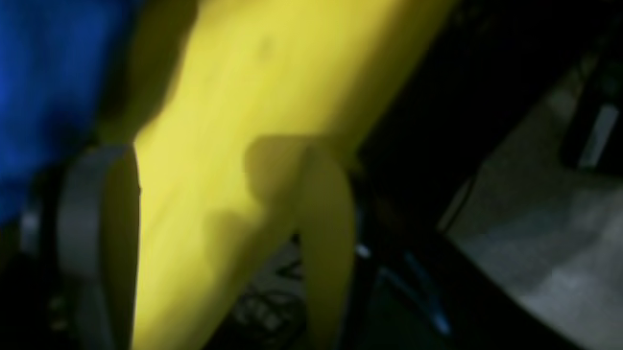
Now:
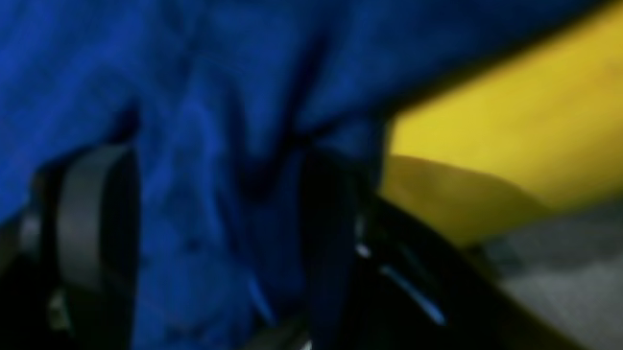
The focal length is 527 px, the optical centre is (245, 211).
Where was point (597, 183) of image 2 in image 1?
[198, 286]
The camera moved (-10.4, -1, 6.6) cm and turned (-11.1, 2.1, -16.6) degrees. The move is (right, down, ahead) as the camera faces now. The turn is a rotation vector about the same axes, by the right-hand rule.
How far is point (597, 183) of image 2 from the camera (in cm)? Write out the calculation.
Same point in image 1: (198, 286)
Lens distortion: small
Corrected for the turn = (198, 286) rotated by (11.1, -2.1, 16.6) degrees = (174, 166)
Shift in x = 174 − 597 = -423 px
Pixels from centre = 174 − 245 = -71 px
Depth = (focal length × move right − pixels from centre × move ahead) / shift = (527 × (-10.4) − (-71) × 6.6) / (-423) = (-5480.8 − (-468.6)) / (-423) = -5012.2 / (-423) = 11.8 cm
